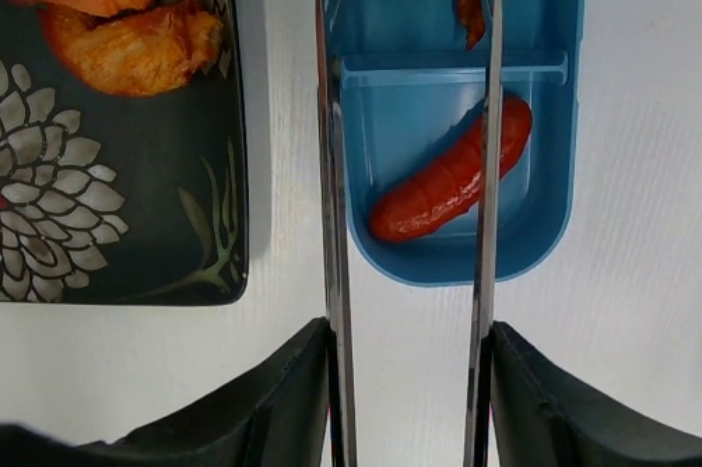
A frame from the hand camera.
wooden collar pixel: wooden collar not visible
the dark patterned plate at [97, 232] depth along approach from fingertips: 11 cm
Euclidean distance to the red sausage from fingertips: 12 cm
